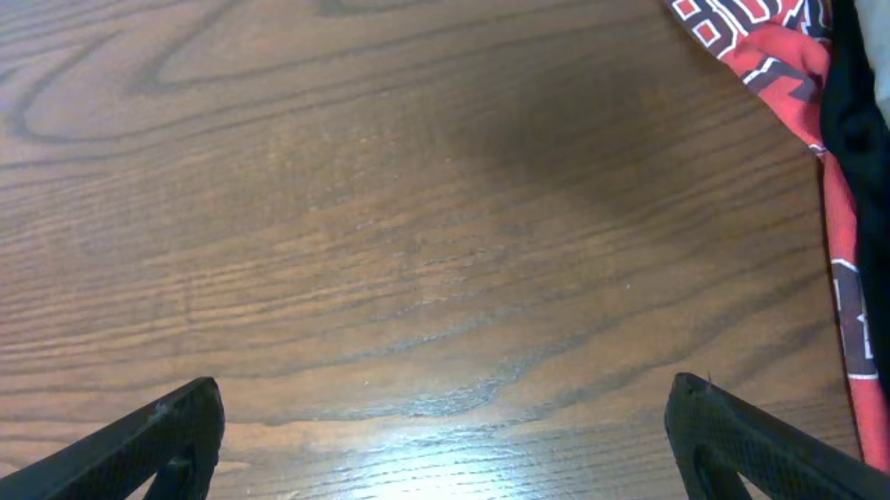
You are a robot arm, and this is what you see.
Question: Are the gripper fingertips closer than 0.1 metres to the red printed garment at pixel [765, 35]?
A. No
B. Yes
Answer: A

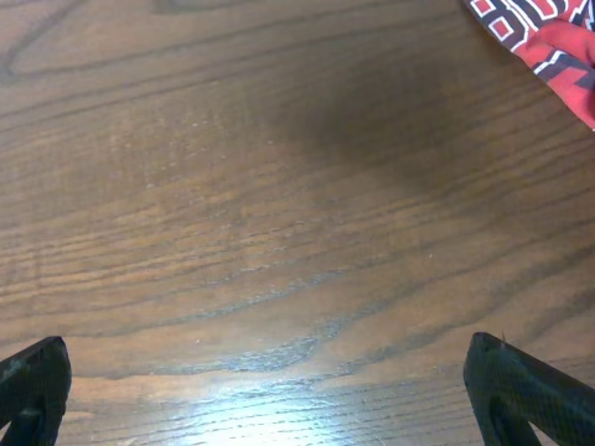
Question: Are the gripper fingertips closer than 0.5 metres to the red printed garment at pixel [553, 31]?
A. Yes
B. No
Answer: A

